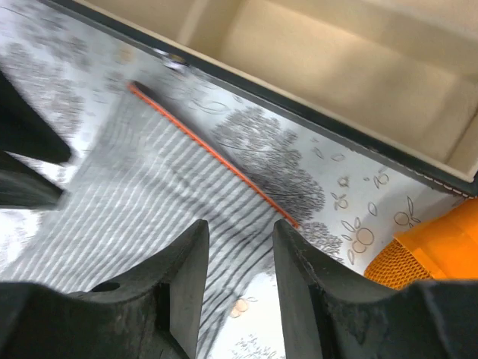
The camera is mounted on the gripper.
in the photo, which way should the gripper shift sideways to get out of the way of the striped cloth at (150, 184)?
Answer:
Right.
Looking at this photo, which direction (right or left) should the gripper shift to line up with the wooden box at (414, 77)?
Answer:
Right.
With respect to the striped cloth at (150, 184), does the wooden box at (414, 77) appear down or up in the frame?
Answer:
Up.
